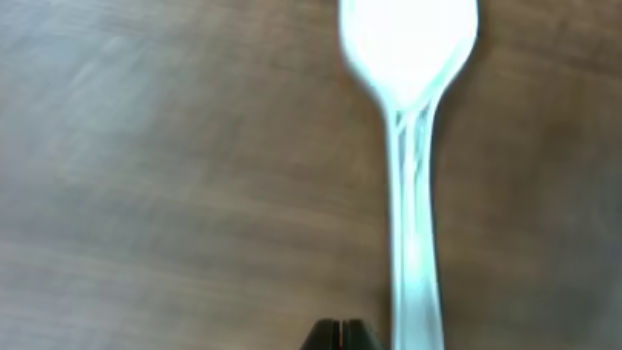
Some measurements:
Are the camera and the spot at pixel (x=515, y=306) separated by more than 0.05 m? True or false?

True.

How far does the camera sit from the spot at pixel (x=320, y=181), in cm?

11.5 cm.

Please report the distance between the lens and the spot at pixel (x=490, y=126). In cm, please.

11.1 cm.

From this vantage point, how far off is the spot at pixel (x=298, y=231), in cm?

11.6 cm.

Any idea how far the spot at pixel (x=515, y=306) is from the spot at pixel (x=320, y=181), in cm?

5.6 cm.

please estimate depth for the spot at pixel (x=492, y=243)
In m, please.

0.115 m.

